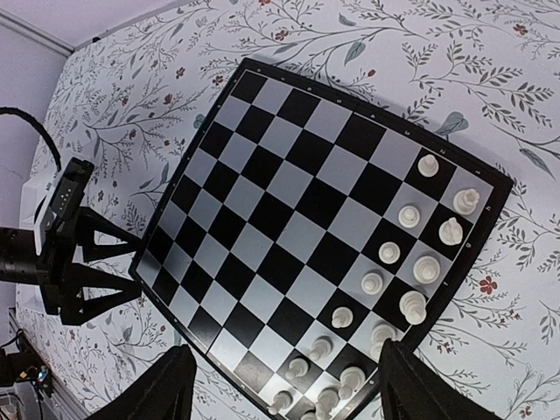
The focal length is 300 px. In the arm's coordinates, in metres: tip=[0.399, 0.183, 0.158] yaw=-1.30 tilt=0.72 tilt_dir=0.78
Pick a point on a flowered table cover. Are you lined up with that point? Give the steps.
Flowered table cover: pixel (467, 69)
Where the gripper would land if it went straight down: (354, 304)
Error right in the picture ≈ 0.121 m
Error up in the picture ≈ 0.190 m
Picture right, in the arm's axes = (cos(yaw), sin(yaw)) = (cos(-1.30), sin(-1.30)) = (0.267, -0.964)
Picture up, in the arm's axes = (-sin(yaw), cos(yaw)) = (0.964, 0.267)
Move = error right * picture right + error up * picture up = 0.121 * (0.267, -0.964) + 0.190 * (0.964, 0.267) = (0.215, -0.066) m
Target = tip + move = (0.399, 0.183) + (0.215, -0.066) = (0.614, 0.117) m
Distance to move = sqrt(0.215^2 + (-0.066)^2) = 0.225 m
Lined up (within 0.02 m)? 0.225 >= 0.02, so no
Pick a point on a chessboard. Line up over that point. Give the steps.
Chessboard: pixel (311, 209)
Where the gripper would land if it went straight down: (354, 304)
Error right in the picture ≈ -0.031 m
Error up in the picture ≈ 0.075 m
Picture right, in the arm's axes = (cos(yaw), sin(yaw)) = (cos(-1.30), sin(-1.30)) = (0.267, -0.964)
Picture up, in the arm's axes = (-sin(yaw), cos(yaw)) = (0.964, 0.267)
Move = error right * picture right + error up * picture up = -0.031 * (0.267, -0.964) + 0.075 * (0.964, 0.267) = (0.064, 0.050) m
Target = tip + move = (0.399, 0.183) + (0.064, 0.050) = (0.463, 0.233) m
Distance to move = sqrt(0.064^2 + 0.050^2) = 0.081 m
Lined up before moving (within 0.02 m)? 0.081 >= 0.02, so no
